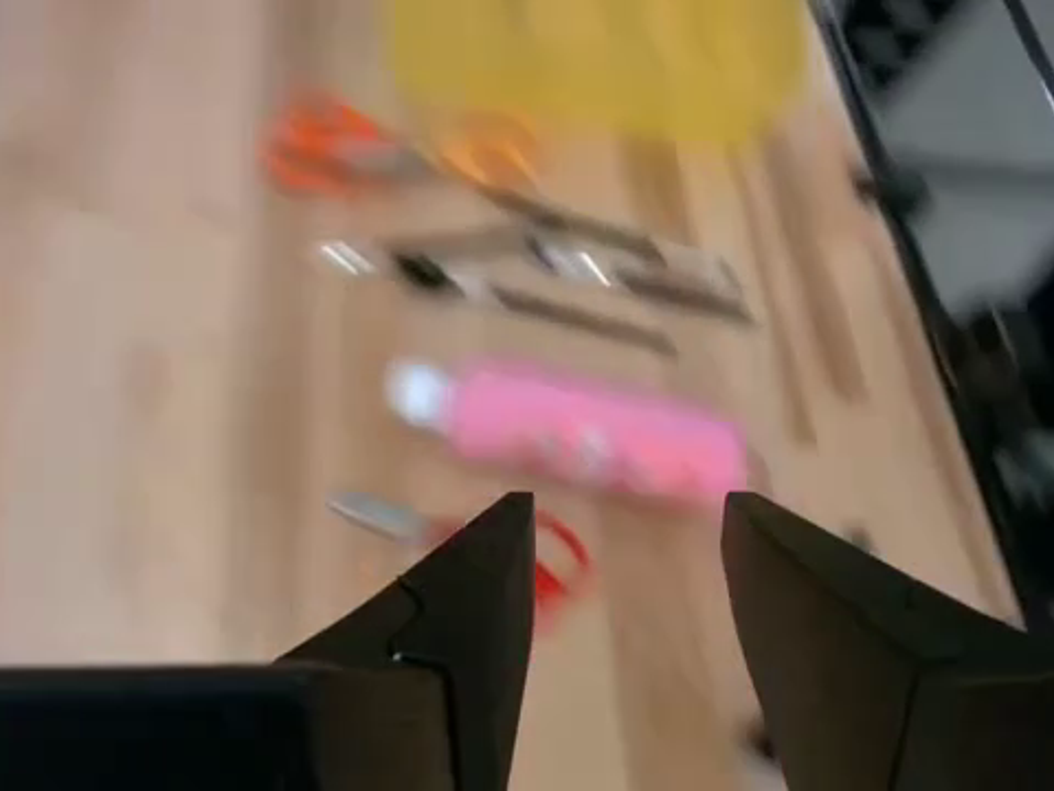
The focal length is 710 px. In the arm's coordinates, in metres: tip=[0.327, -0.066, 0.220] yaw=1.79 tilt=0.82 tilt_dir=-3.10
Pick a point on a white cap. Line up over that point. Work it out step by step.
White cap: at (418, 383)
Where the gripper would land: (502, 674)
Gap right in the image ~ -0.047 m
Gap up in the image ~ 0.121 m
Image right, in the arm's axes = (cos(yaw), sin(yaw)) = (cos(1.79), sin(1.79)) = (-0.217, 0.976)
Image up, in the arm's axes = (-sin(yaw), cos(yaw)) = (-0.976, -0.217)
Move = gap right * image right + gap up * image up = -0.047 * (-0.217, 0.976) + 0.121 * (-0.976, -0.217) = (-0.108, -0.072) m
Target = tip + move = (0.327, -0.066) + (-0.108, -0.072) = (0.219, -0.138) m
Length of the move = sqrt((-0.108)**2 + (-0.072)**2) = 0.130 m
Lined up to begin with (within 0.02 m)? 0.130 >= 0.02, so no
